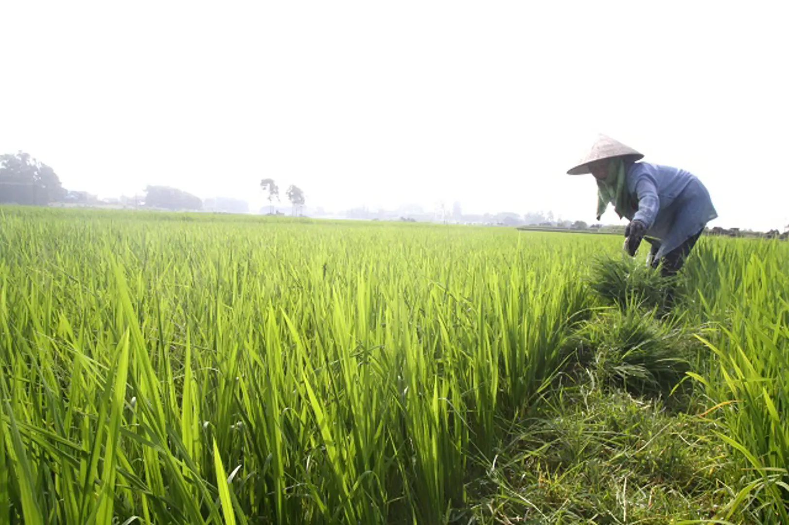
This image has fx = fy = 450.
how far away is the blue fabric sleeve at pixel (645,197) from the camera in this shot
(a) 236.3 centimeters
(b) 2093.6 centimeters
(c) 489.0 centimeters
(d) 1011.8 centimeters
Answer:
(a)
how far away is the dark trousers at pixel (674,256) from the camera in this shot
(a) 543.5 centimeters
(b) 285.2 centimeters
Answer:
(b)
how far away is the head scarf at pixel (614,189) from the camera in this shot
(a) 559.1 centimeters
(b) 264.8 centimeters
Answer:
(b)
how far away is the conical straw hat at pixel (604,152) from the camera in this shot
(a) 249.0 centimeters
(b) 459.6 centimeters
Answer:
(a)
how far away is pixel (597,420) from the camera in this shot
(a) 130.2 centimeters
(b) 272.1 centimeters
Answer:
(a)
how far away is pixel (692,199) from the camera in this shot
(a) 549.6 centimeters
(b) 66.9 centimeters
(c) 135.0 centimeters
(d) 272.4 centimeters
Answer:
(d)
